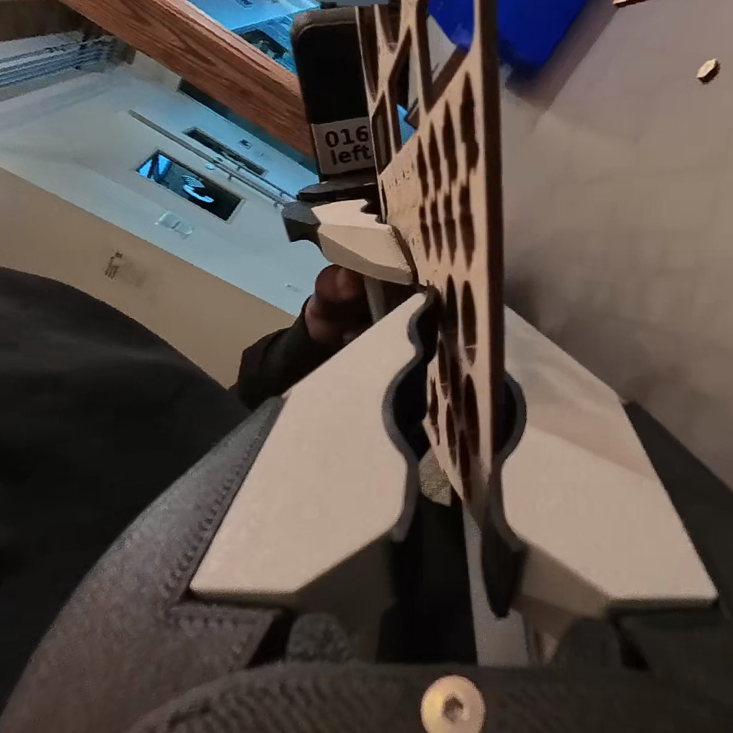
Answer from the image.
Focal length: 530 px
The spot at pixel x=41, y=498 has a depth from the camera of twenty-four centimetres.
In this image, the depth of the spot at pixel x=115, y=115 is roughly five hundred eighteen centimetres.
The spot at pixel x=216, y=292 lies at roughly four hundred thirty-three centimetres from the camera.
In camera coordinates, the spot at pixel x=662, y=14 has a depth of twenty-five centimetres.
In this image, the spot at pixel x=148, y=168 is behind the spot at pixel x=311, y=302 by roughly four hundred fifty-six centimetres.
The spot at pixel x=96, y=461 appears at a camera distance of twenty-six centimetres.
